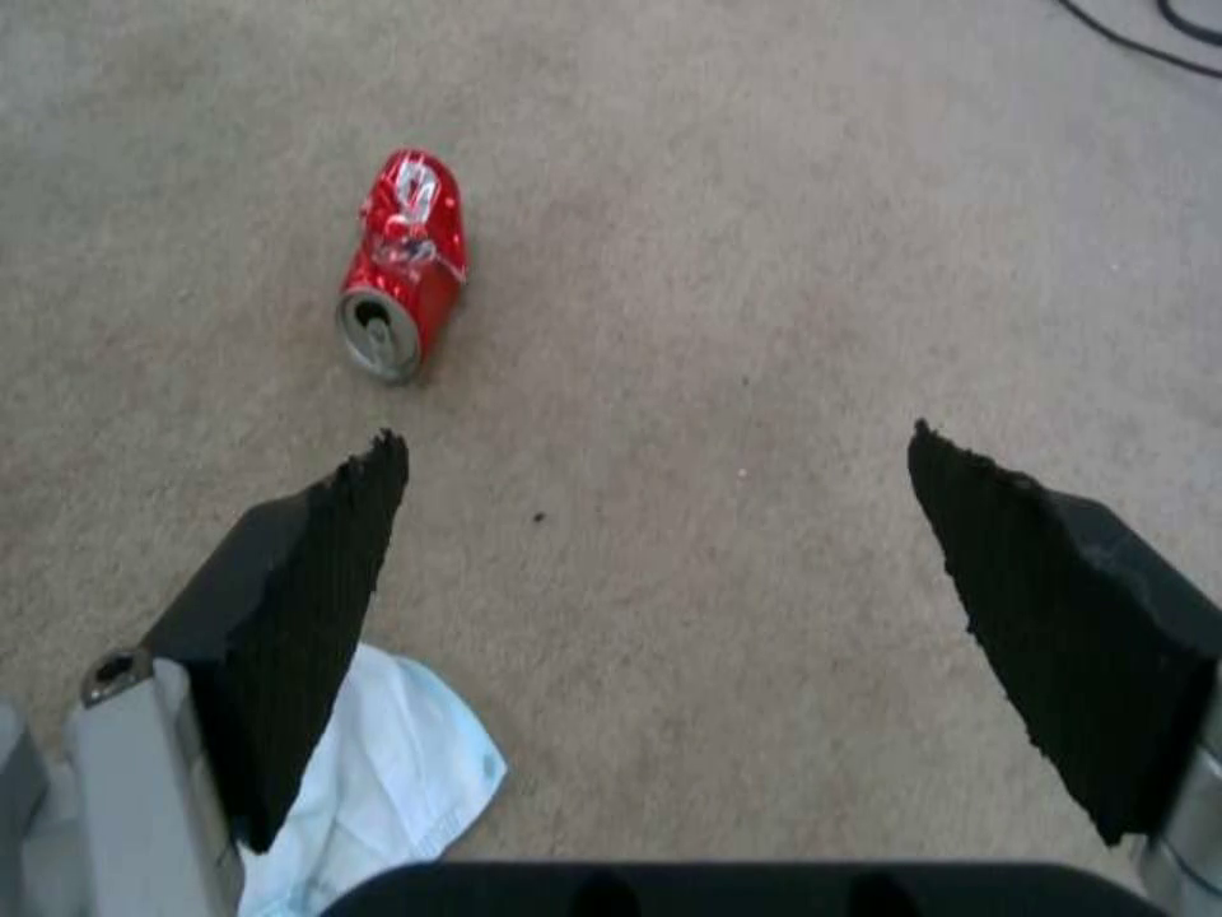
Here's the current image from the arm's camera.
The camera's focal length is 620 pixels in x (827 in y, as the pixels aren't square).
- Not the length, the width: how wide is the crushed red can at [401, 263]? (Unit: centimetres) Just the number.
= 7.4
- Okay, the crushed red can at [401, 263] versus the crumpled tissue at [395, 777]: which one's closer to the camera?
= crumpled tissue
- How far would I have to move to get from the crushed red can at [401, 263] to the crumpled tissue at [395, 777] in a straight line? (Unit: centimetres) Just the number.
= 23.6
